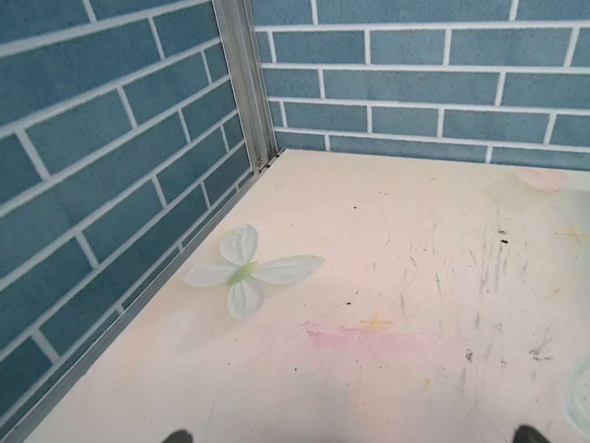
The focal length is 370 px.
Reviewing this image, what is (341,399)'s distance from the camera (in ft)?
0.727

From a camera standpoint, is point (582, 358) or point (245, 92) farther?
point (245, 92)

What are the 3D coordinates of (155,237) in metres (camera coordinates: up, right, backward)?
(-0.017, -0.140, -0.409)

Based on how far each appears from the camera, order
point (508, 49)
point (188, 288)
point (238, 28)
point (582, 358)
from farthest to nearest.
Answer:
1. point (238, 28)
2. point (508, 49)
3. point (188, 288)
4. point (582, 358)

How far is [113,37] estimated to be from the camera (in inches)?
13.78

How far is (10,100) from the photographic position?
286 millimetres

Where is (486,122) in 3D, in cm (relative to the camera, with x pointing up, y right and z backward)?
(11.1, 23.3, -41.8)

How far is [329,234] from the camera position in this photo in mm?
354

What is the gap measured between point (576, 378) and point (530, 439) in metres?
0.177

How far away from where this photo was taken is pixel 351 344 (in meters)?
0.252

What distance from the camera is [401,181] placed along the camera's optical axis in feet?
1.323

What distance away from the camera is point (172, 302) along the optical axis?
0.319 metres

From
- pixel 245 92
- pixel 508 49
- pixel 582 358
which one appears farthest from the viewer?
pixel 245 92

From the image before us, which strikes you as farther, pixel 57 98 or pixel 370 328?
pixel 57 98

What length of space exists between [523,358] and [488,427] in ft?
0.178

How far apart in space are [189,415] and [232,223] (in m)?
0.192

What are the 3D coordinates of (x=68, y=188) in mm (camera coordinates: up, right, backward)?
(24, -177, -327)

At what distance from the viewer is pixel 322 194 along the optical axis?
41.0 centimetres

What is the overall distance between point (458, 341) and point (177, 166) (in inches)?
13.11

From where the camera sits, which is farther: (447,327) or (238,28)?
(238,28)

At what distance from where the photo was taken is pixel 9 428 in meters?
0.301

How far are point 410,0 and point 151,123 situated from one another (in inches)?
11.64

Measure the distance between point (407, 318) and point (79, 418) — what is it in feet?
0.727
